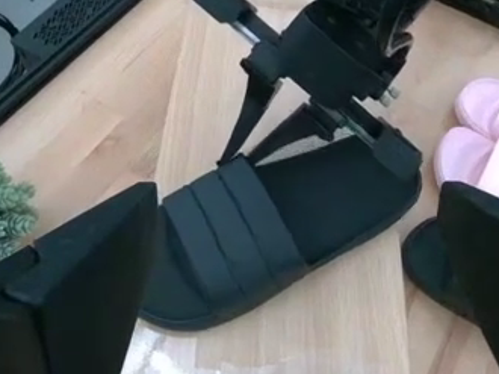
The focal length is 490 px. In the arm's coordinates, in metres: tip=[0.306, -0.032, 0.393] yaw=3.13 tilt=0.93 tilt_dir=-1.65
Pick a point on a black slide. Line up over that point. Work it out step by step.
Black slide: pixel (266, 218)
Where the gripper would land: (241, 362)
Error right in the picture ≈ 0.012 m
Error up in the picture ≈ 0.078 m
Picture right, in the arm's axes = (cos(yaw), sin(yaw)) = (cos(3.13), sin(3.13)) = (-1.000, 0.012)
Picture up, in the arm's axes = (-sin(yaw), cos(yaw)) = (-0.012, -1.000)
Move = error right × picture right + error up × picture up = 0.012 × (-1.000, 0.012) + 0.078 × (-0.012, -1.000) = (-0.013, -0.078) m
Goal = tip + move = (0.306, -0.032) + (-0.013, -0.078) = (0.293, -0.110) m
Length of the move = √((-0.013)² + (-0.078)²) = 0.079 m
Lined up before the move (within 0.02 m)? 0.079 ≥ 0.02, so no
